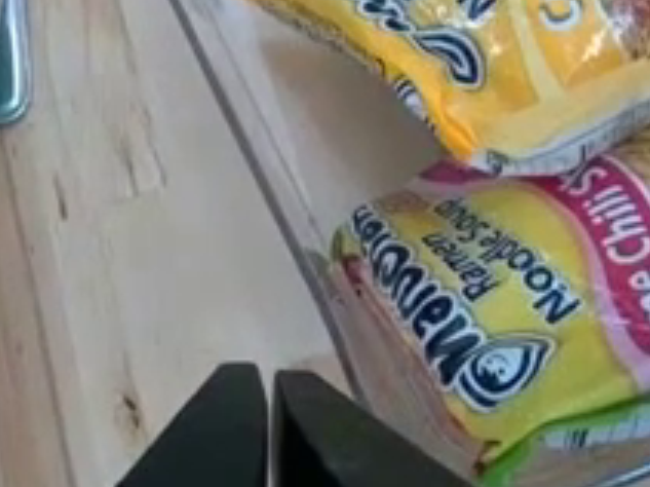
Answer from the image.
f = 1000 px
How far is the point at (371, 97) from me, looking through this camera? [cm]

33.5 centimeters

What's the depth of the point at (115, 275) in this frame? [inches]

12.9 inches

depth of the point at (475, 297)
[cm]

23.1 centimeters

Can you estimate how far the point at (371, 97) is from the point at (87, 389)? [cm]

13.3 centimeters

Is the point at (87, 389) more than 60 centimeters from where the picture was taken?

no

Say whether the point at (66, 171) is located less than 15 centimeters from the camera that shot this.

no

